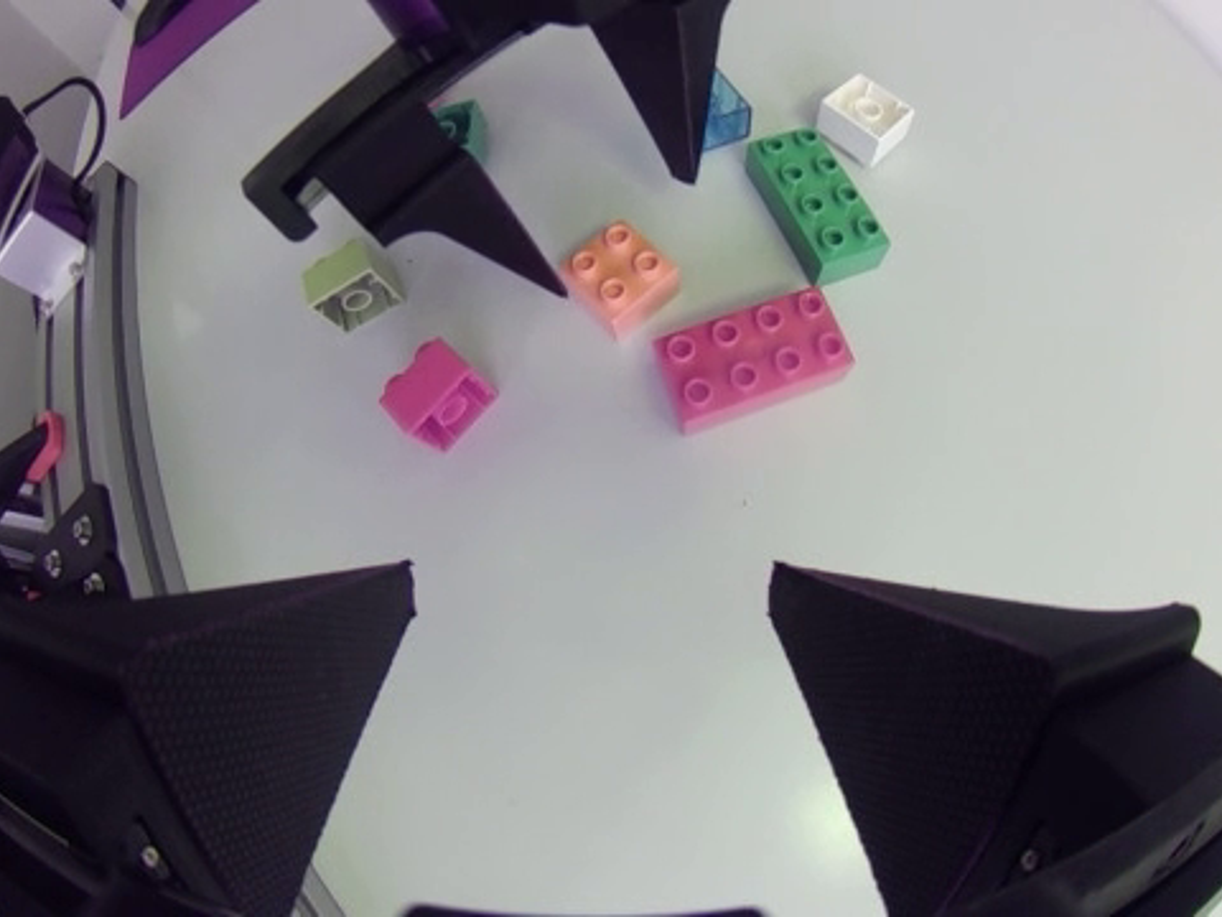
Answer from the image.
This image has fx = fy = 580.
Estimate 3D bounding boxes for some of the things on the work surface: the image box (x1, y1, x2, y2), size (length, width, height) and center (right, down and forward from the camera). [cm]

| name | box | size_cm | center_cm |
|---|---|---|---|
| pink toy brick | [379, 339, 496, 451] | [3.0, 1.9, 3.2] | [-6.1, -2.1, 20.2] |
| white toy brick | [817, 74, 914, 166] | [3.9, 3.5, 2.3] | [11.3, -14.4, 20.6] |

